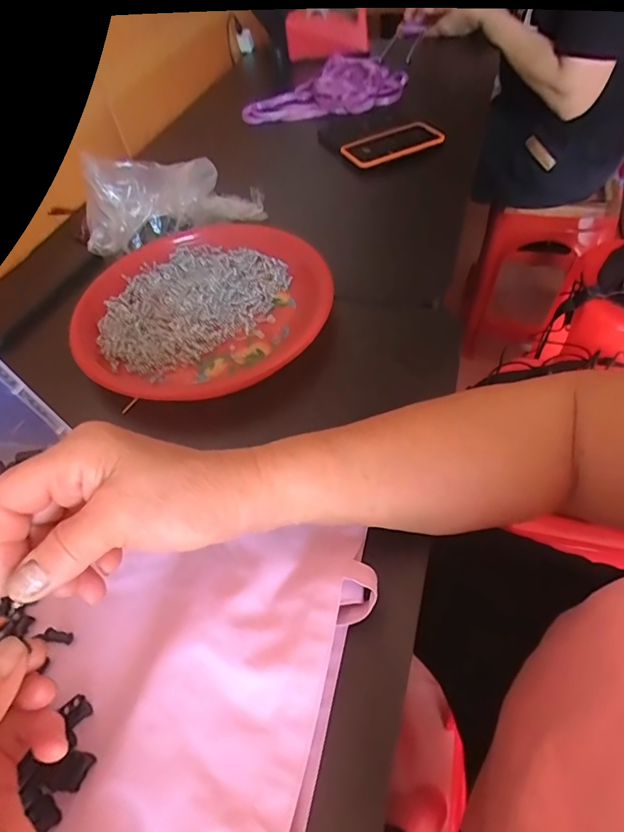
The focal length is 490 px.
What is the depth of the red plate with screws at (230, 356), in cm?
47.2
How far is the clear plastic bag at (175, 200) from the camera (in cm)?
53.0
